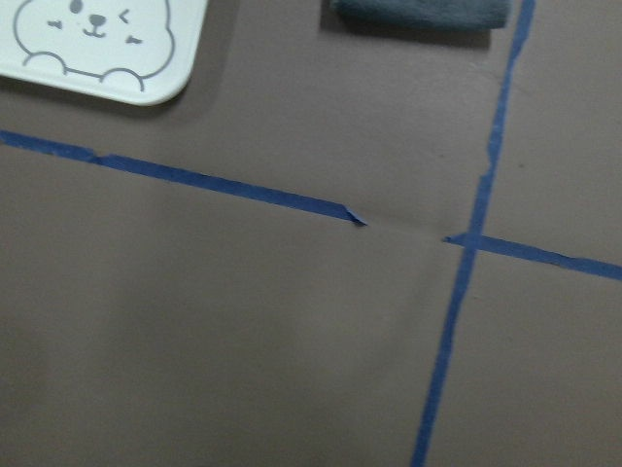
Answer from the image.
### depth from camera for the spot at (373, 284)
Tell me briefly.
Estimated at 12.5 inches.

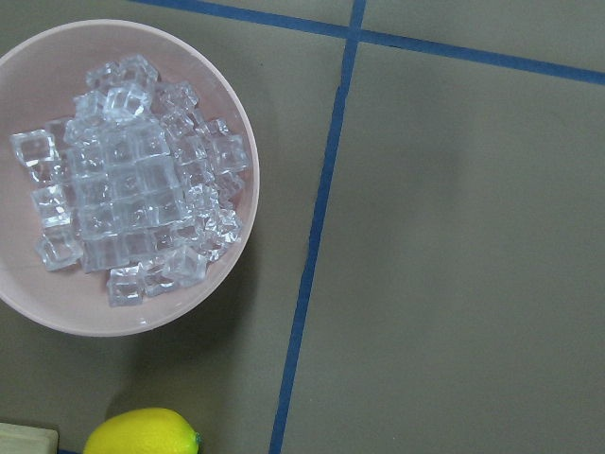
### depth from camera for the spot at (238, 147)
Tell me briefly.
Estimated at 12.1 inches.

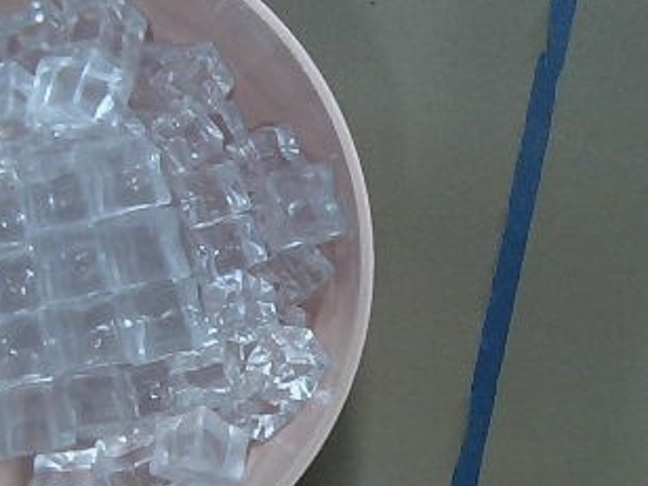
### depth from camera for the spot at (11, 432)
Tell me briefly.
Estimated at 13.0 inches.

